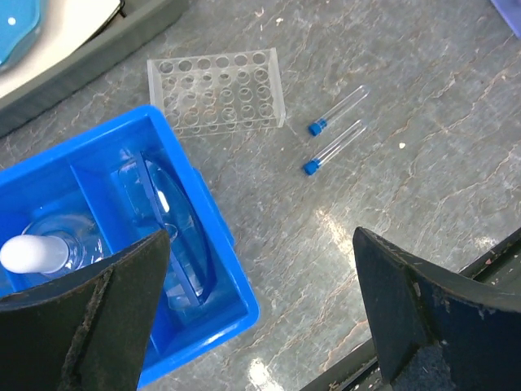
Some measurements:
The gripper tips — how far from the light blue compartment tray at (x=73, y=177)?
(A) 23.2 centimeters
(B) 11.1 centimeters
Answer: (A) 23.2 centimeters
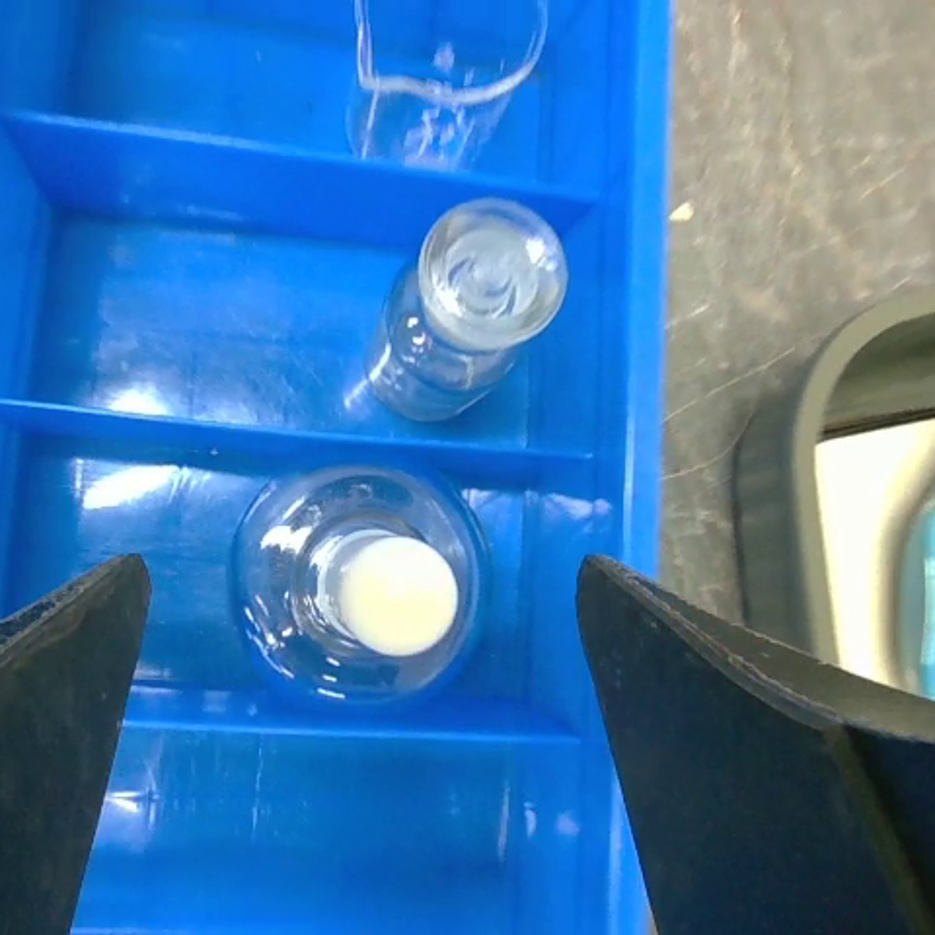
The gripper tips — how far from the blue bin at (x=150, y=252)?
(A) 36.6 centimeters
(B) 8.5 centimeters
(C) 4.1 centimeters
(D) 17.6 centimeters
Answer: (D) 17.6 centimeters
